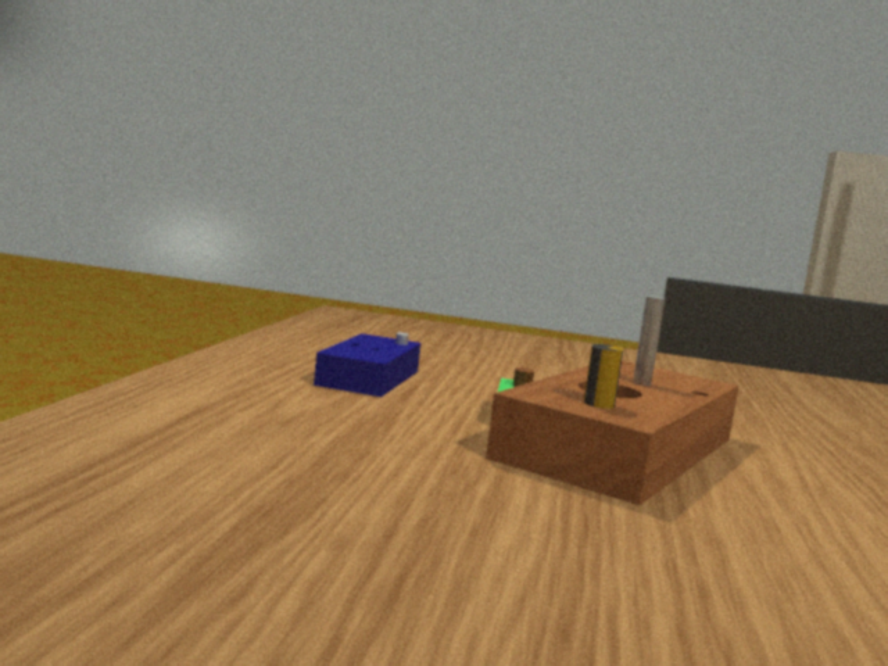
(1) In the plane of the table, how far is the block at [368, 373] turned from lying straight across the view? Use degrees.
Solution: About 76 degrees
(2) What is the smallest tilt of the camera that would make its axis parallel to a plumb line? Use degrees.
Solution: About 80 degrees
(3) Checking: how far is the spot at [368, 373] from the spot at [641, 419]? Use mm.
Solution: About 246 millimeters
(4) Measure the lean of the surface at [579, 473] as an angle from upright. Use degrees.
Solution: About 0 degrees
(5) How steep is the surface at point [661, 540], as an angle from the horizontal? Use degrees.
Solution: About 0 degrees
